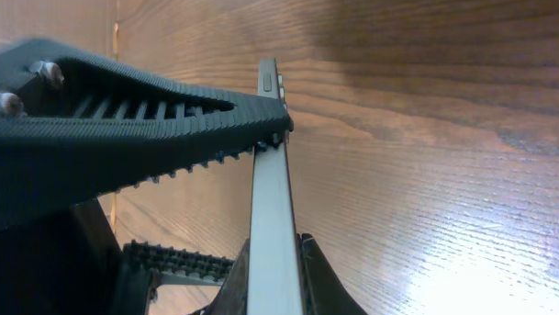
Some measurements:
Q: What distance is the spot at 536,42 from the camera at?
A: 16.2 cm
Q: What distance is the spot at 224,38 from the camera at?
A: 37.2 cm
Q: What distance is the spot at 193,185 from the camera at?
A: 44.2 cm
